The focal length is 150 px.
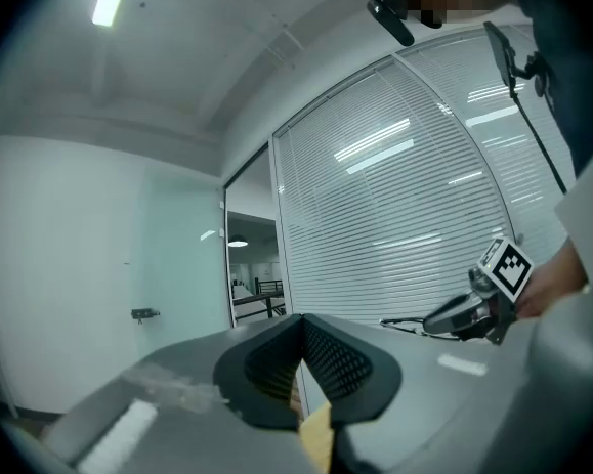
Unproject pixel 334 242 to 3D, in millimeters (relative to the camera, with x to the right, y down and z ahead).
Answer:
(189, 26, 760)

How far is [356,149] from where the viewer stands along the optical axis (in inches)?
27.97

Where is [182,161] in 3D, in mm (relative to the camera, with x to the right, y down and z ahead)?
(-1300, -863, 1415)

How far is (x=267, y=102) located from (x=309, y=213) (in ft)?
4.23

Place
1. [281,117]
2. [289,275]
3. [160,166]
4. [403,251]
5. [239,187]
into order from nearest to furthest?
[403,251] → [289,275] → [281,117] → [160,166] → [239,187]

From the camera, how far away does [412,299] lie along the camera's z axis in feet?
1.69

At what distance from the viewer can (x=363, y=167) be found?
0.69m

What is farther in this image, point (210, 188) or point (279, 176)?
point (210, 188)

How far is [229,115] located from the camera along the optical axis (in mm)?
1711

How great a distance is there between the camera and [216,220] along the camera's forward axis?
61.52 inches

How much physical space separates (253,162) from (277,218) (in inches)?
29.68

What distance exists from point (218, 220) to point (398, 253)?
1646mm

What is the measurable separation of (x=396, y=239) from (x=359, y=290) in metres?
0.28

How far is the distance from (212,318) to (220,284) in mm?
351

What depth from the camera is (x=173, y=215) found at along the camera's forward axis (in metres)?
1.23

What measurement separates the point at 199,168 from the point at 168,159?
37.0 cm

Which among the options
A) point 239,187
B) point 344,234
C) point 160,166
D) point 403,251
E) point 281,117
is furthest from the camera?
point 239,187

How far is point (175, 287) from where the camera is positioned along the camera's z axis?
3.659ft

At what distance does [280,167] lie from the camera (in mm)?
1059

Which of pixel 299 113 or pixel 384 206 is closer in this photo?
pixel 384 206

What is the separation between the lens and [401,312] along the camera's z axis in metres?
0.53

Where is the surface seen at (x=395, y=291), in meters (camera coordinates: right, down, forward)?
(0.409, 0.226, 0.561)

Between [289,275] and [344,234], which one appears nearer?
[344,234]
